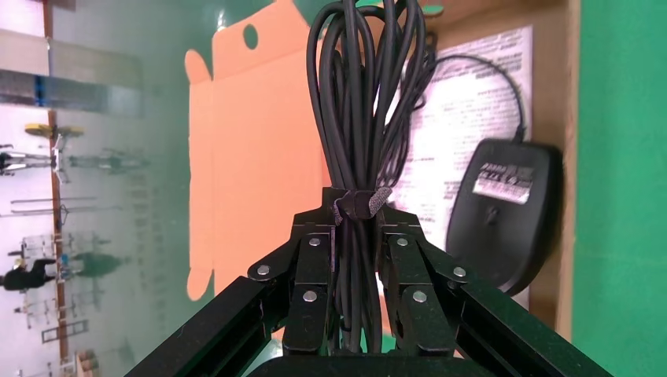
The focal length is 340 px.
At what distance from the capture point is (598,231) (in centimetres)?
19.5

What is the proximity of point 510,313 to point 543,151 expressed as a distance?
0.134 meters

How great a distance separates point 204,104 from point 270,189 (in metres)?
0.182

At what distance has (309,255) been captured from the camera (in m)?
0.113

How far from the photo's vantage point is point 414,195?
0.275m

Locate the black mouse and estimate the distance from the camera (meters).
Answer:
[504, 219], 0.199 meters

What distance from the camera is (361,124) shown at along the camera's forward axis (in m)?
0.144

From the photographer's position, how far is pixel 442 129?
0.837 ft

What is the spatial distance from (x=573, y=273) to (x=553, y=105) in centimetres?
10.3

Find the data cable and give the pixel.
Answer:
[365, 101]

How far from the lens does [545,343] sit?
8.1cm

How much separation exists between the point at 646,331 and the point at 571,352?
0.159 meters

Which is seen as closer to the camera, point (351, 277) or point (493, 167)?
point (351, 277)

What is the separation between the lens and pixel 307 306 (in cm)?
9.0

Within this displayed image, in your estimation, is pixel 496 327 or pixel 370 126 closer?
pixel 496 327

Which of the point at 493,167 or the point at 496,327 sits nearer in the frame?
the point at 496,327

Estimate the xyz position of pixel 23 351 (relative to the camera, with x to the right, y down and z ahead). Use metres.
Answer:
(-2.296, 1.179, 2.518)

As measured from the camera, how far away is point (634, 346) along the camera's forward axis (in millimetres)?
187

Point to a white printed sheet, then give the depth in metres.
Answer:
(464, 101), 0.243 metres

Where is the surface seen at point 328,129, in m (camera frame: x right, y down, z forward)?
(-0.003, -0.027, 0.148)
